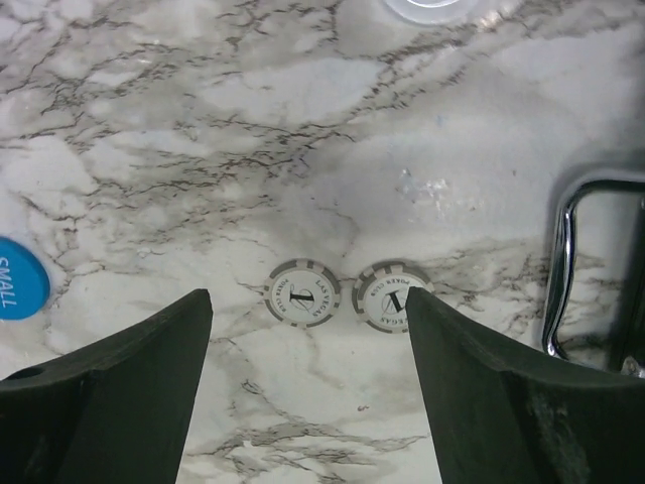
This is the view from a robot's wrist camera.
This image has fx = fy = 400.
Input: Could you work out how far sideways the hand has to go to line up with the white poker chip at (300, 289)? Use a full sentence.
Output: The sideways correction needed to align the end effector with the white poker chip at (300, 289) is 0.6cm to the left.
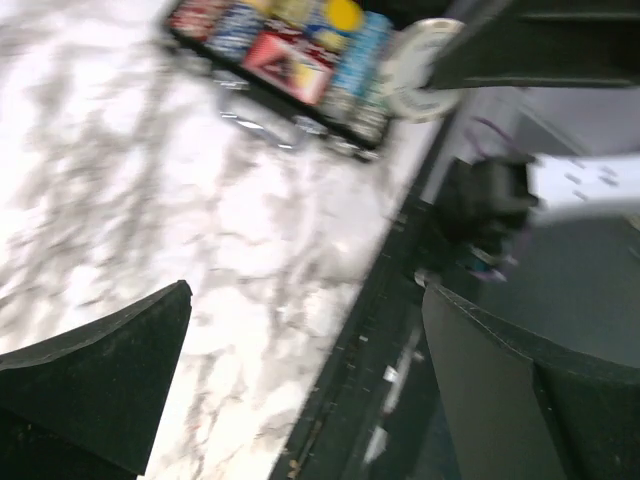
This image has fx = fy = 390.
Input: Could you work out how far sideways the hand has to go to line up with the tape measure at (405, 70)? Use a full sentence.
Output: The sideways correction needed to align the end effector with the tape measure at (405, 70) is 3.8cm to the right.
